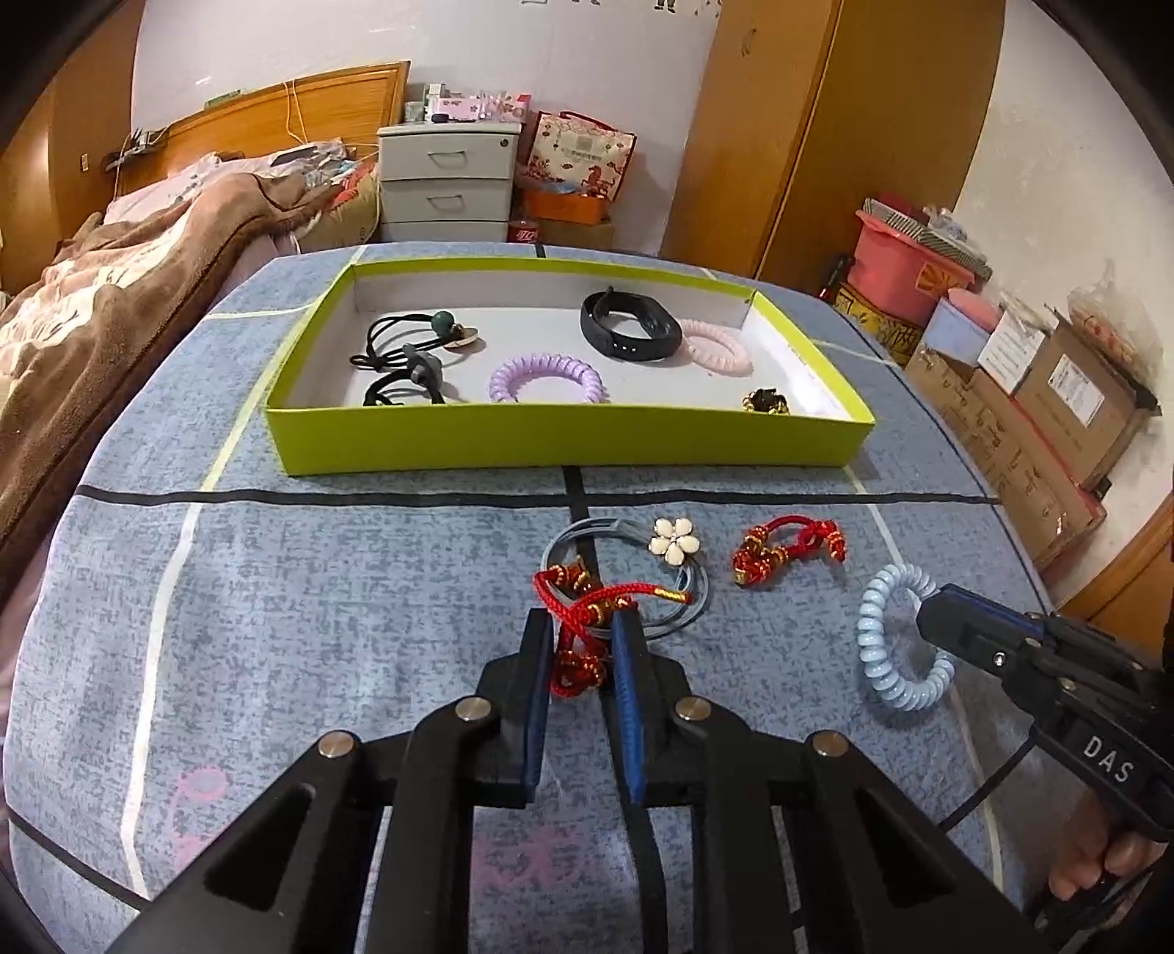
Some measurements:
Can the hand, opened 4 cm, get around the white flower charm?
Yes

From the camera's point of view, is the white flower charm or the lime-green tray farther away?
lime-green tray

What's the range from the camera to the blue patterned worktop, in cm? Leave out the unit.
12.5

